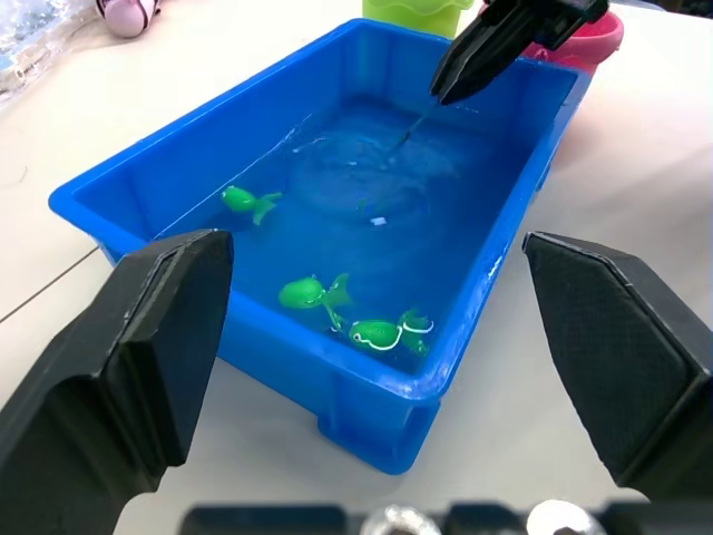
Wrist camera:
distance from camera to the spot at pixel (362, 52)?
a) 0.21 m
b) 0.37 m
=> b)
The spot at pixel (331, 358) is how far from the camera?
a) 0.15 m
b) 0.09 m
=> a)
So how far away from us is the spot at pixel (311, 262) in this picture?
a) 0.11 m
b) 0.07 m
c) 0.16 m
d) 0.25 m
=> d)
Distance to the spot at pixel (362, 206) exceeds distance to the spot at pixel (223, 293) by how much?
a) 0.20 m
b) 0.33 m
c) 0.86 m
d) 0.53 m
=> a)
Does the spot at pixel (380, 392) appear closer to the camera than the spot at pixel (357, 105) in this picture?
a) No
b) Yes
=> b)
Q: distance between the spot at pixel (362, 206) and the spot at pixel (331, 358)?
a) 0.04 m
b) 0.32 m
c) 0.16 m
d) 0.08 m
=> c)
